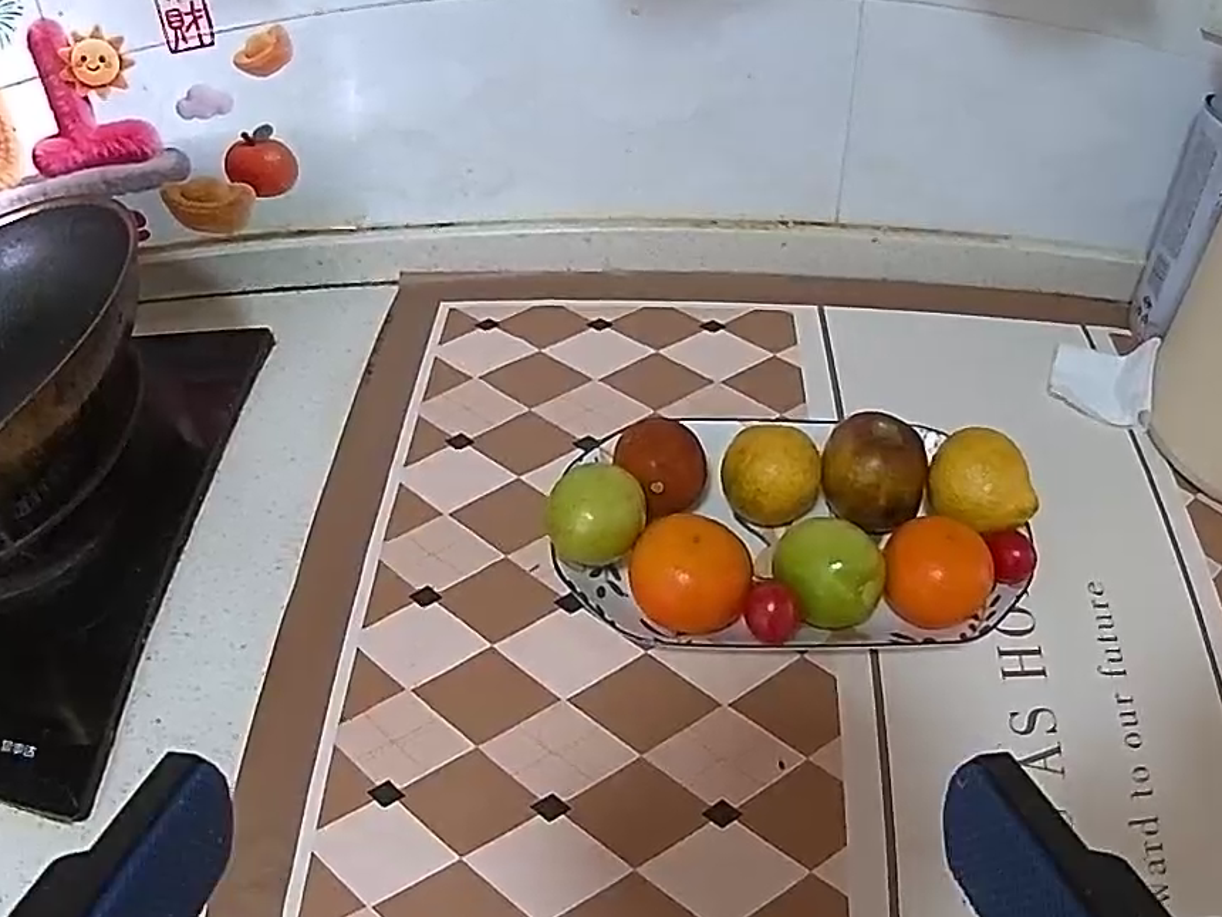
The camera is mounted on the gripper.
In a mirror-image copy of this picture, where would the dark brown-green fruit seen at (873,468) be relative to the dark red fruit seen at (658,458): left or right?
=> Left.
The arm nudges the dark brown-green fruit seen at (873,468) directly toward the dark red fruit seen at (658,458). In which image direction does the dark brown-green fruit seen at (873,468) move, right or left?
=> Left.
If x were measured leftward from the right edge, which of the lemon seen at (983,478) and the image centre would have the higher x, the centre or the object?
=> The centre.
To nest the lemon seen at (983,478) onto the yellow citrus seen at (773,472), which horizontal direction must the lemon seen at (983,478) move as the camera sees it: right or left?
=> Left.
